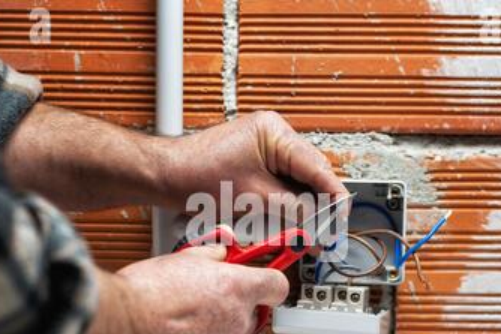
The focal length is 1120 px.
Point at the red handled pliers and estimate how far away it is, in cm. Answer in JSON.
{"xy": [270, 246], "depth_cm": 73.8}
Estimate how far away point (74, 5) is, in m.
0.819
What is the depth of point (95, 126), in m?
0.796
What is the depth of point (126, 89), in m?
0.823
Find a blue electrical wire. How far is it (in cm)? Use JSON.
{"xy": [423, 240], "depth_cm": 78.5}
